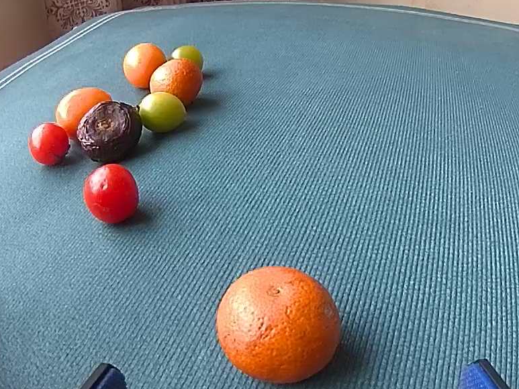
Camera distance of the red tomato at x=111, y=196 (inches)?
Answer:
7.2
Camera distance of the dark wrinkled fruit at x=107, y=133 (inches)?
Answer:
8.9
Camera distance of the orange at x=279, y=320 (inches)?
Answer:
4.7
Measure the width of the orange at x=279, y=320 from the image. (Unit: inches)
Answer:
1.5
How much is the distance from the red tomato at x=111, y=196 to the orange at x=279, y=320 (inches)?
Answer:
4.5
